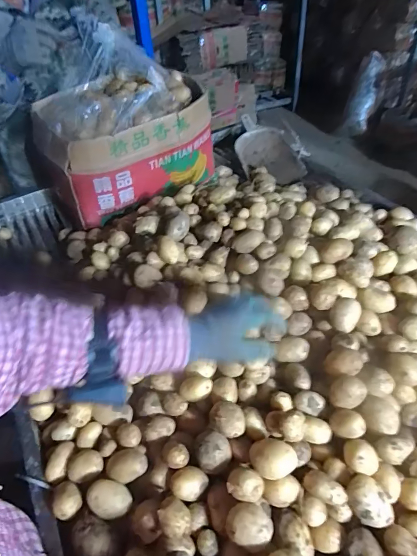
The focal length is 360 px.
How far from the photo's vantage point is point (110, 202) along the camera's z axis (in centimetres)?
92.4

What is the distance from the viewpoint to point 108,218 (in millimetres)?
954

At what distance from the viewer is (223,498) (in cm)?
50.7

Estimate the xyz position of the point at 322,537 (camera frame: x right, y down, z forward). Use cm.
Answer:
(14.5, 33.4, 49.1)

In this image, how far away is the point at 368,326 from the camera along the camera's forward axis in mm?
647

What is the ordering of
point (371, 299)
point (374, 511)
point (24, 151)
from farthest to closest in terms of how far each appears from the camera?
point (24, 151) → point (371, 299) → point (374, 511)

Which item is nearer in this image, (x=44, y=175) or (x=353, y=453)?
(x=353, y=453)

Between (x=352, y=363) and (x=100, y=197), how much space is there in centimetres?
68.2

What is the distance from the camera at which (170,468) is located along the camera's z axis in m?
0.530

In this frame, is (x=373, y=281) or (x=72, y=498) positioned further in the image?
(x=373, y=281)

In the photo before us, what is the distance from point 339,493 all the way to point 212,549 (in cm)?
17.5

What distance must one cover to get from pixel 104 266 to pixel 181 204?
23.7 centimetres

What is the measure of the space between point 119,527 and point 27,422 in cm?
23.4

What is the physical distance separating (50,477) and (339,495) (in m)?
0.409

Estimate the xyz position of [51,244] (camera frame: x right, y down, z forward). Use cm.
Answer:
(-45.4, -9.8, 101.7)

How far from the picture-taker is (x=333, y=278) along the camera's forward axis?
70.5cm

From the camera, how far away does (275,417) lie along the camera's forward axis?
54.2 centimetres

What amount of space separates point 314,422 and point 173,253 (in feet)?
1.213

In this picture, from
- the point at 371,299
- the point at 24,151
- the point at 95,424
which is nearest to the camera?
the point at 95,424

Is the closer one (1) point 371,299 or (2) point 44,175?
(1) point 371,299

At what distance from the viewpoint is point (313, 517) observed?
485mm

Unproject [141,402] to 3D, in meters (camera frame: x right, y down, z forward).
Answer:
(-0.114, 0.207, 0.606)

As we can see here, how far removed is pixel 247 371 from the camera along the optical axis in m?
0.600
